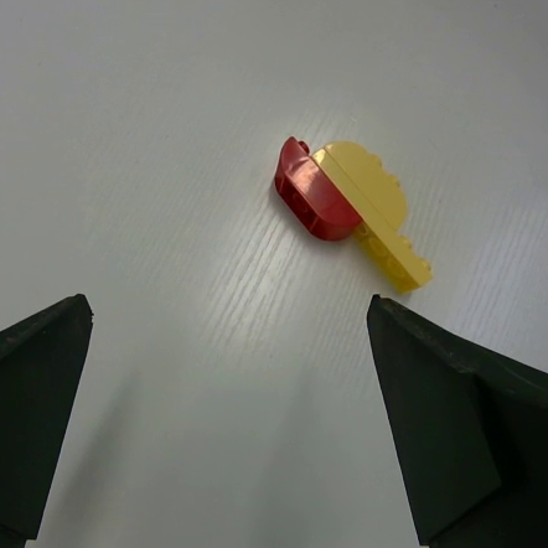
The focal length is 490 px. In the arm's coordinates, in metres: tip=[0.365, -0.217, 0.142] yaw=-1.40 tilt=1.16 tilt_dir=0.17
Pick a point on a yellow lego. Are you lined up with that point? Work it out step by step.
Yellow lego: pixel (372, 191)
Where the gripper would land if lowered straight down: (238, 350)
Gap right in the picture ≈ 0.076 m
Gap up in the picture ≈ 0.083 m
Picture right, in the arm's axes = (cos(yaw), sin(yaw)) = (cos(-1.40), sin(-1.40)) = (0.170, -0.985)
Picture up, in the arm's axes = (-sin(yaw), cos(yaw)) = (0.985, 0.170)
Move = gap right * picture right + gap up * picture up = 0.076 * (0.170, -0.985) + 0.083 * (0.985, 0.170) = (0.095, -0.061) m
Goal = tip + move = (0.365, -0.217) + (0.095, -0.061) = (0.460, -0.278) m
Distance to move = sqrt(0.095^2 + (-0.061)^2) = 0.113 m
Lined up (within 0.02 m)? 0.113 >= 0.02, so no
